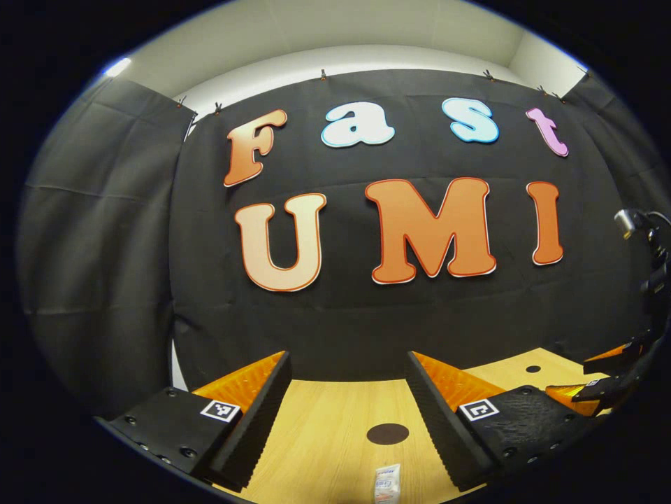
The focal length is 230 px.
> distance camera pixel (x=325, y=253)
69.1 cm
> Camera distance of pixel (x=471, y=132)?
57.7 cm
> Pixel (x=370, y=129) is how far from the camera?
66.5 cm
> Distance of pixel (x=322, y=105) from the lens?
72.0 cm
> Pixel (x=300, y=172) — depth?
71.9 cm
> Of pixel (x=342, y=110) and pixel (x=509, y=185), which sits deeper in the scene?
pixel (x=342, y=110)
